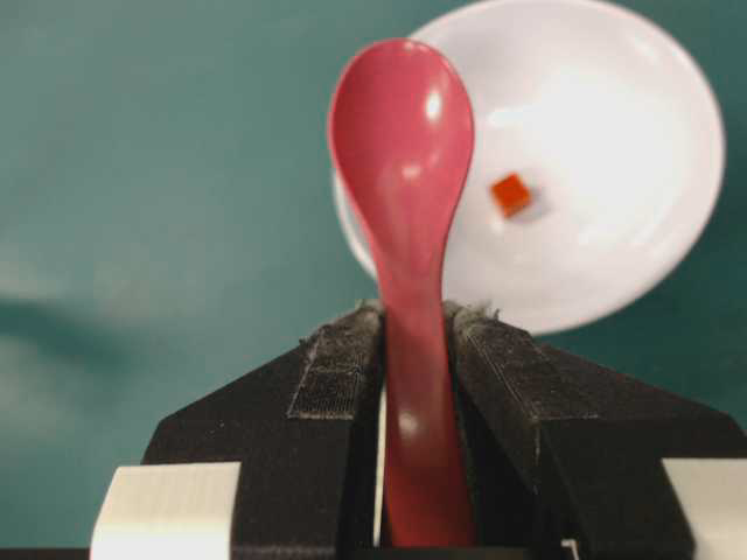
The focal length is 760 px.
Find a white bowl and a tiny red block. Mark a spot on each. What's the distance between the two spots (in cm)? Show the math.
White bowl: at (619, 258), depth ≈ 31.6 cm
Tiny red block: at (510, 194), depth ≈ 34.5 cm
Offset in the image plane ≈ 5.0 cm
Depth offset = 34.5 - 31.6 = 2.9 cm
Straight-line distance = sqrt(offset in the image plane^2 + depth offset^2) = sqrt(5.0^2 + 2.9^2) = 5.8 cm
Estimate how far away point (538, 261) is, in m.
0.344
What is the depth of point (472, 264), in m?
0.345
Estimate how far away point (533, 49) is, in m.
0.345
